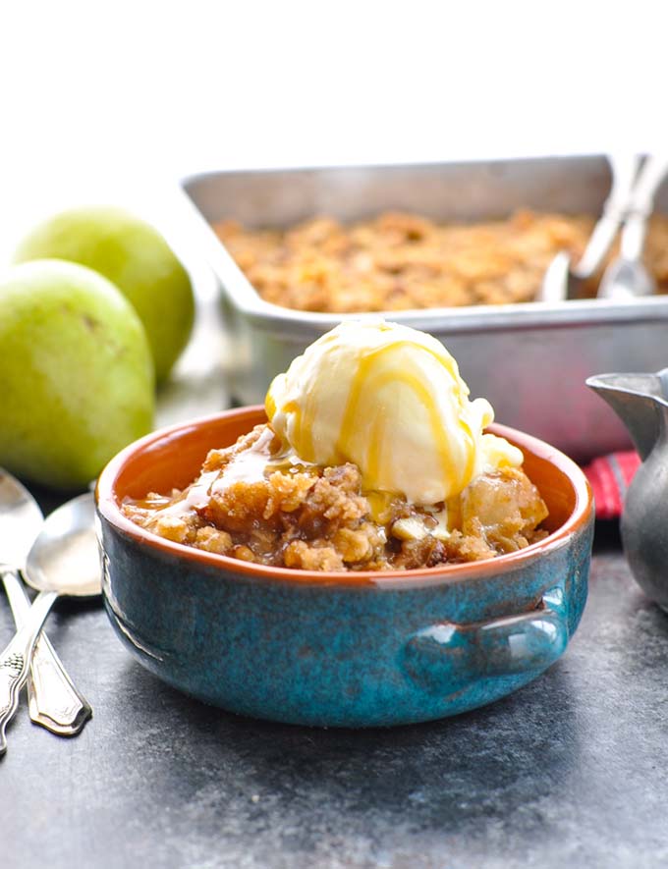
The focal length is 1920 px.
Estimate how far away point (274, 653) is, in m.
0.461
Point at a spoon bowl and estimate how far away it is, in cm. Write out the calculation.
Location: (67, 552)
Edges: (57, 593), (81, 495)
Size in the image = √((81 - 57)² + (593 - 495)²) = 101 px
Physical size ≈ 2.9 cm
Distance = focal length × physical size / size in the image = 1920 × 2.9 / 101 = 55.1 cm
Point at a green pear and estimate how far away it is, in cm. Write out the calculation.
Location: (125, 269)
Edges: (58, 214), (192, 328)
Size in the image = √((192 - 58)² + (328 - 214)²) = 176 px
Physical size ≈ 6.4 cm
Distance = focal length × physical size / size in the image = 1920 × 6.4 / 176 = 69.8 cm
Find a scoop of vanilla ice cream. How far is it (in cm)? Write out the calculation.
Location: (386, 411)
Edges: (280, 374), (518, 464)
Size in the image = √((518 - 280)² + (464 - 374)²) = 254 px
Physical size ≈ 6.5 cm
Distance = focal length × physical size / size in the image = 1920 × 6.5 / 254 = 49.1 cm
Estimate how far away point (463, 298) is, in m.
0.710
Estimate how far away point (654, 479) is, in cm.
52.9
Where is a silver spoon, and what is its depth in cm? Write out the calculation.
Location: (599, 239)
Edges: (554, 301), (640, 156)
Size in the image = √((640 - 554)² + (301 - 156)²) = 169 px
Physical size ≈ 6.8 cm
Distance = focal length × physical size / size in the image = 1920 × 6.8 / 169 = 77.3 cm
